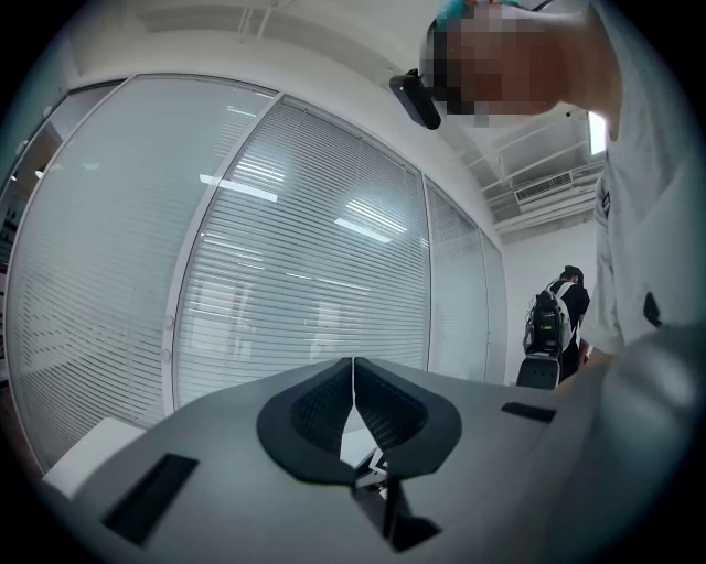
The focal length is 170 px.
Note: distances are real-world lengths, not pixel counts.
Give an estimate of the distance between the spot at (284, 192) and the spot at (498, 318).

253.8 cm.

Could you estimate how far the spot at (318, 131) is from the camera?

69.7 cm.

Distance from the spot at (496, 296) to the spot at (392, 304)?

196.9 cm.

